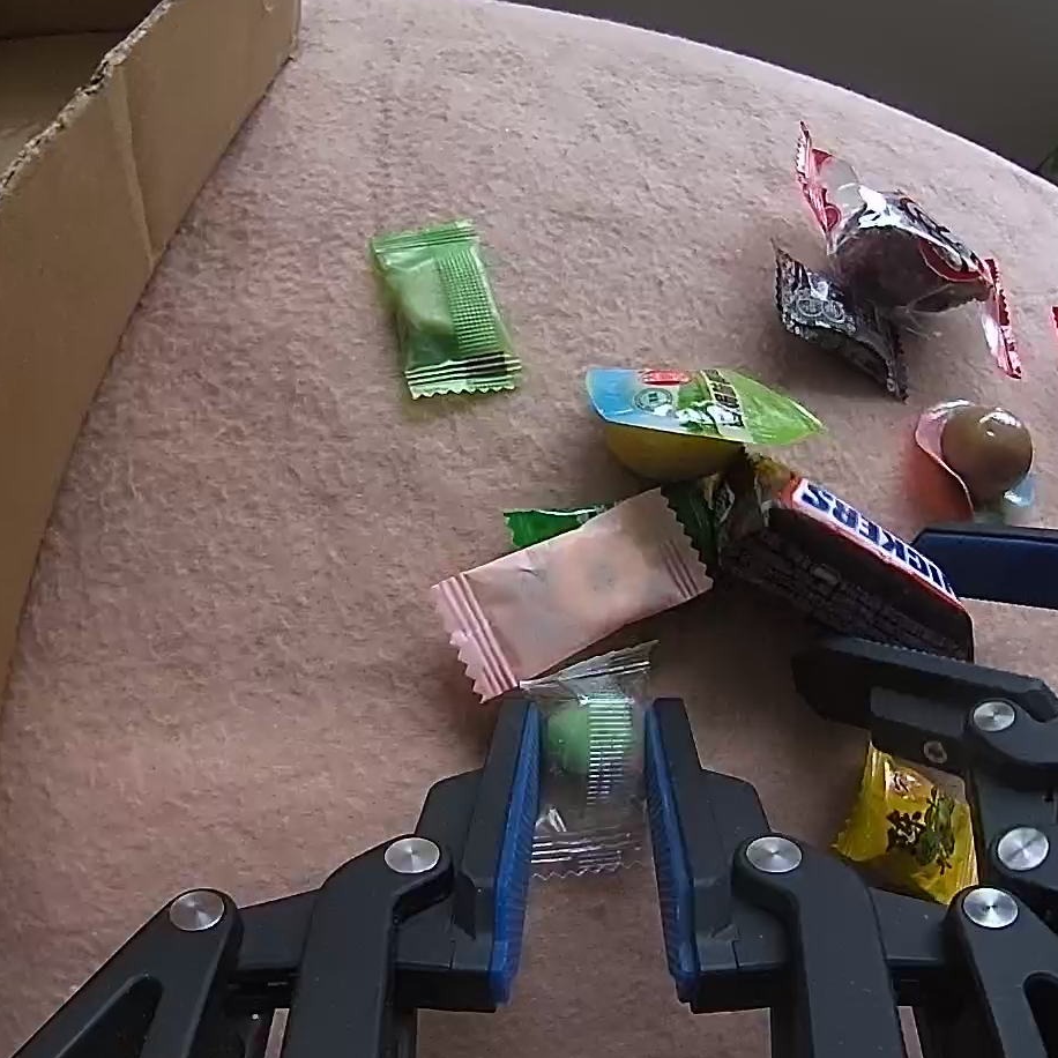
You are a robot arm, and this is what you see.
### Which direction of camera yaw, right or left, would take the cardboard box at <75, 42> farther from the middle of the image?
right

### To spot the pink cloth at <243, 699> near the end of an edge-to-edge sweep of the photo, should the sweep begin at the left or right edge?
right

